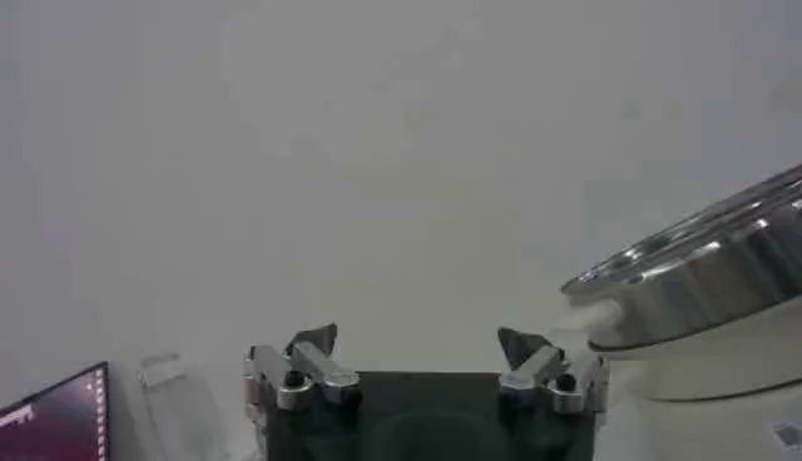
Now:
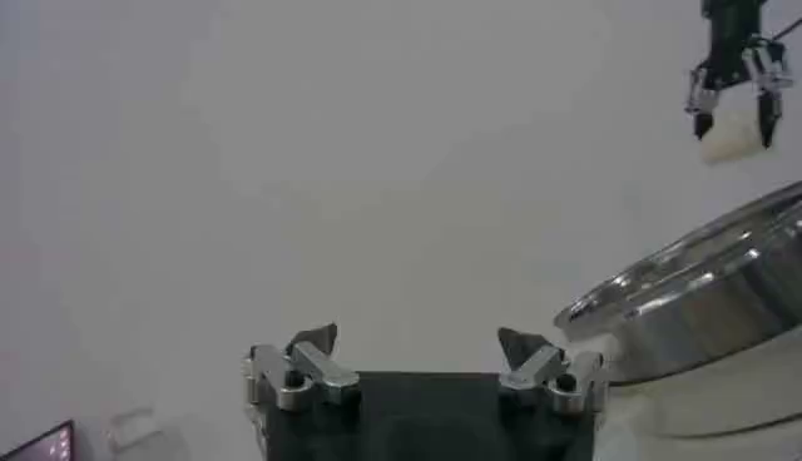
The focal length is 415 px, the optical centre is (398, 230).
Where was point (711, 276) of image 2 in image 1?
[717, 244]
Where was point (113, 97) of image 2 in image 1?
[141, 57]
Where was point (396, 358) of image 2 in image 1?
[407, 320]
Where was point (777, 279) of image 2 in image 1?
[784, 249]
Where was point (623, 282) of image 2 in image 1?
[634, 255]
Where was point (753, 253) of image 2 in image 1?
[762, 222]
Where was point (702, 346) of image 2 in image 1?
[702, 312]
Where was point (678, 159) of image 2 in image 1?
[706, 134]
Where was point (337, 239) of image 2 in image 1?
[354, 203]
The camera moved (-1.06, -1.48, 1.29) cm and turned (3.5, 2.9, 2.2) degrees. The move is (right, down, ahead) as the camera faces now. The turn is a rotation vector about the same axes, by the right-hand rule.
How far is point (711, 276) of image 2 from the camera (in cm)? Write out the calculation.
Match in image 1: (717, 244)
Lens distortion: small
Without the rotation = (717, 244) rotated by (-3.5, -2.9, -2.2) degrees = (686, 257)
Parallax in x = 686 − 711 = -25 px
Pixels from centre = 686 − 398 = 288 px
Depth = (focal length × move right − pixels from centre × move ahead) ÷ parallax = (415 × (-1.06) − 288 × 1.29) ÷ (-25) = (-439.9 − 371.52) ÷ (-25) = -811.42 ÷ (-25) = 32.5 cm
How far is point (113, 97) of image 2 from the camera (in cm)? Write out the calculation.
Match in image 1: (141, 57)
Lens distortion: small
Without the rotation = (141, 57) rotated by (-3.5, -2.9, -2.2) degrees = (111, 91)
Parallax in y = 91 − 97 = -6 px, too small to triangulate
Depth ≈ 71.2 cm
